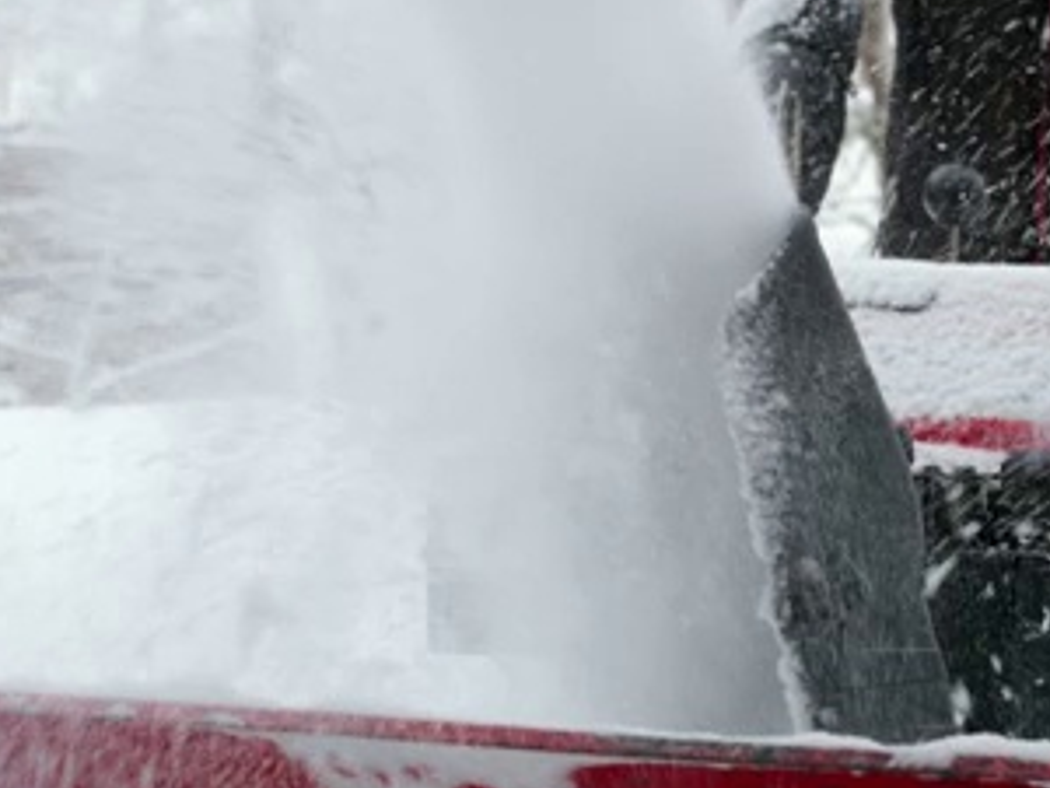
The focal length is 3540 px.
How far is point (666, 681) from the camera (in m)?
2.532
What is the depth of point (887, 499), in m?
2.443
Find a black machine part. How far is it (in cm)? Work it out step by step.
Pixel: (831, 509)
Edges: (796, 222), (887, 740)
Size in the image = √((887 − 796)² + (740 − 222)²) = 526 px
Real size ≈ 36.1 cm
Depth = focal length × real size ÷ size in the image = 3540 × 36.1 ÷ 526 = 243.0 cm
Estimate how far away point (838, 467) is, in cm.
243.4
